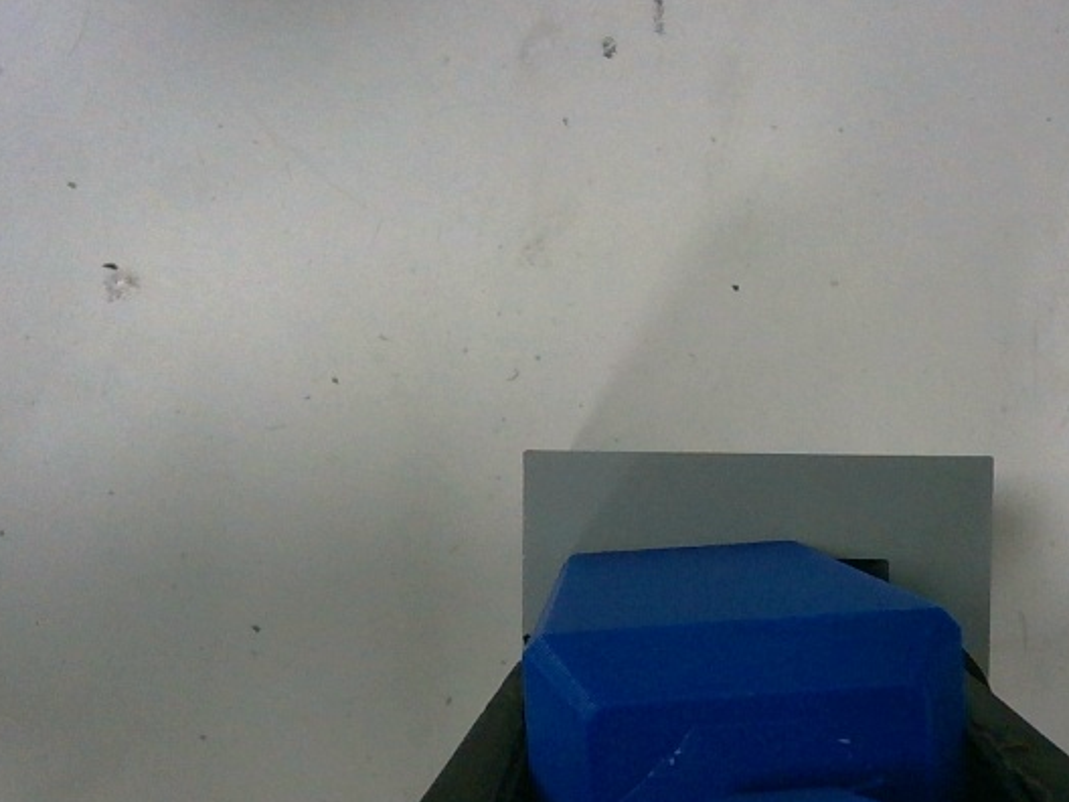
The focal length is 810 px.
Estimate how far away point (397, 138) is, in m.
0.23
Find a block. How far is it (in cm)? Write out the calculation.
Location: (699, 675)
Opposite edges: (531, 762), (960, 752)
Size in pixels = √((960 - 531)² + (762 - 752)²) = 429 px
Real size ≈ 4.1 cm
Depth = focal length · real size / size in pixels = 810 · 4.1 / 429 = 7.7 cm
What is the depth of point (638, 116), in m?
0.23
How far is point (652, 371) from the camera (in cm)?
23.0
